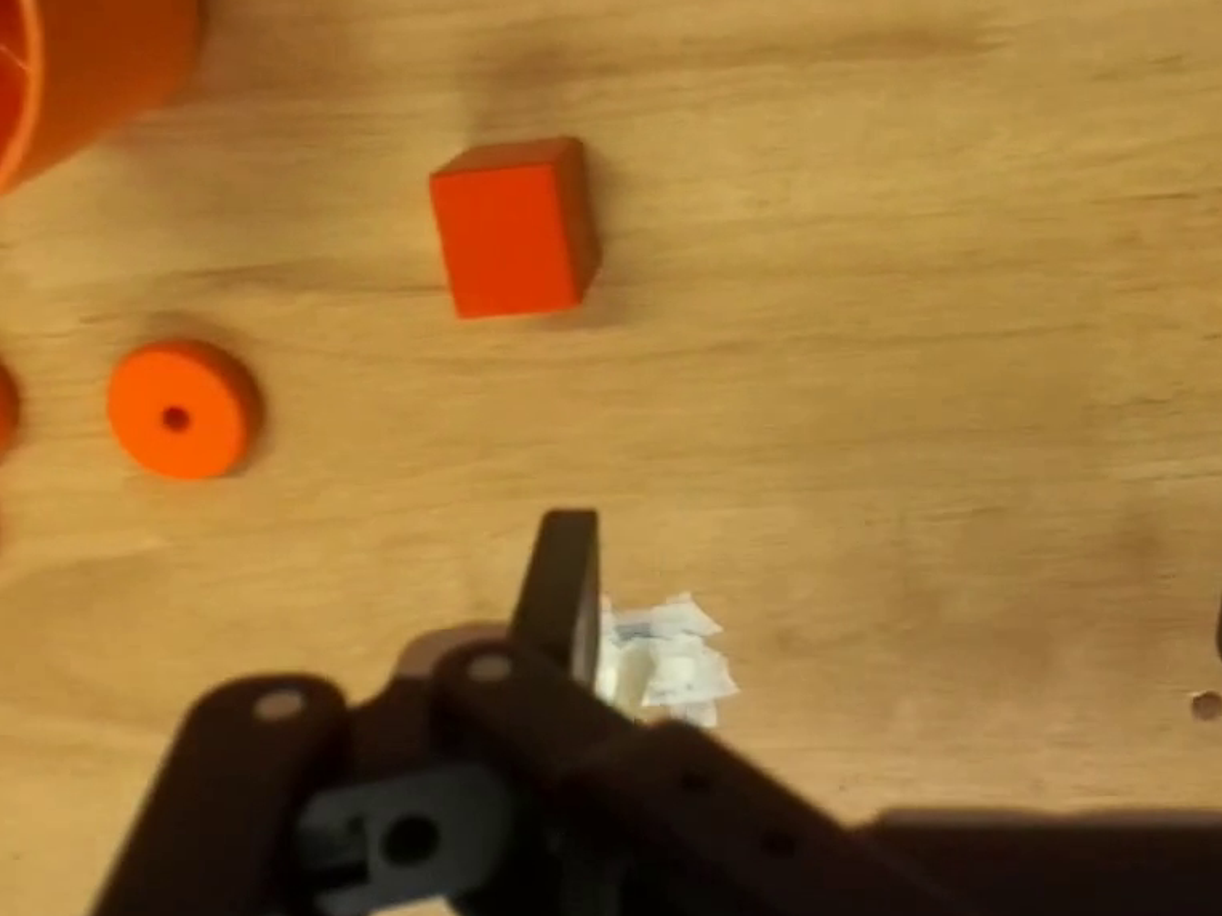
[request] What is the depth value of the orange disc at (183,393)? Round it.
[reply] 30 centimeters.
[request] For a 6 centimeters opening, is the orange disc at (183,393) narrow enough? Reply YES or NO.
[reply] YES.
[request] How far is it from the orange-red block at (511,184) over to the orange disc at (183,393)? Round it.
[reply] 11 centimeters.
